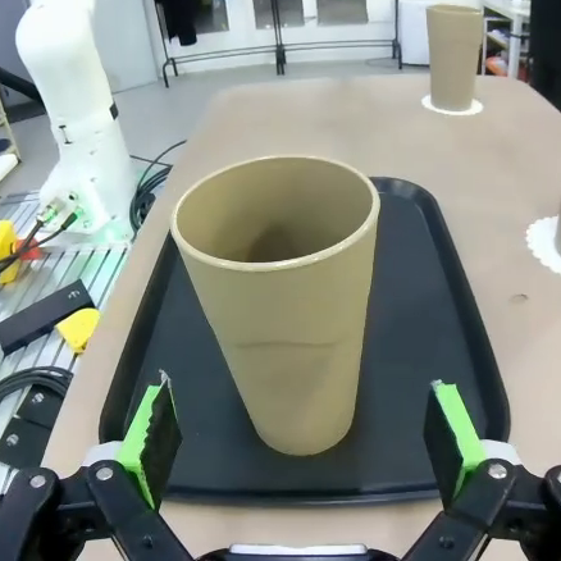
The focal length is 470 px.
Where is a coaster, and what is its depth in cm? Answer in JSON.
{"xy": [542, 229], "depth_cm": 41.4}
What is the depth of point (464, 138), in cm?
57.6
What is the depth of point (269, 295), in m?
0.166
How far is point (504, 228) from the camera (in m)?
0.422
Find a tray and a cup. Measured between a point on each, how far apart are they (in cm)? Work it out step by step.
Tray: at (425, 334), depth ≈ 32.9 cm
Cup: at (274, 235), depth ≈ 24.3 cm
Offset in the image plane ≈ 12.6 cm
Depth offset = 32.9 - 24.3 = 8.6 cm
Straight-line distance = √(offset in the image plane² + depth offset²) = √(12.6² + 8.6²) = 15.3 cm
